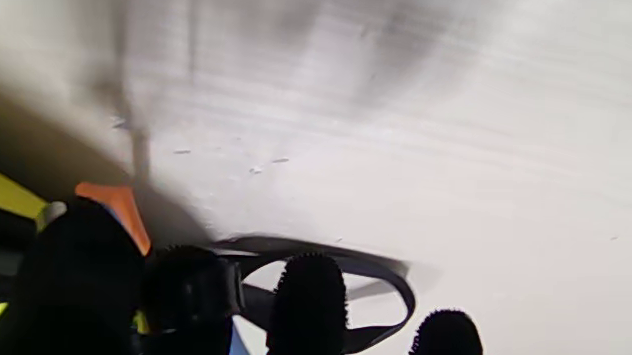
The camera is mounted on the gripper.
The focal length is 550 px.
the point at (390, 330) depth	31.5 centimetres
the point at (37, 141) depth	19.0 centimetres
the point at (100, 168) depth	20.4 centimetres
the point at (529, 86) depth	17.8 centimetres
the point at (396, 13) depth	15.2 centimetres
